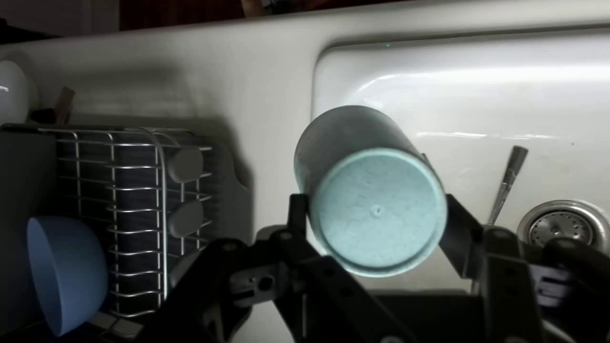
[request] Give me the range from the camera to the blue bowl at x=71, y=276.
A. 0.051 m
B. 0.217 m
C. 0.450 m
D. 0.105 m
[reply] C.
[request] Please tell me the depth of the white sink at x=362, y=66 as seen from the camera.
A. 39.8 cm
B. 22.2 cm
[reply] A.
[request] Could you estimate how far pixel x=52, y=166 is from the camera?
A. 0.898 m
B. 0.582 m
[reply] B.
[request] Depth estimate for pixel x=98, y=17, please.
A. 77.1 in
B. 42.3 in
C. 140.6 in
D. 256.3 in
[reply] A.
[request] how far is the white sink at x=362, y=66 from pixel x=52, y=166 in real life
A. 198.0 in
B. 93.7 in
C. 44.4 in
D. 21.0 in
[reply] D.
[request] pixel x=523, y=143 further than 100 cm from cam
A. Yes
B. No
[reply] B.
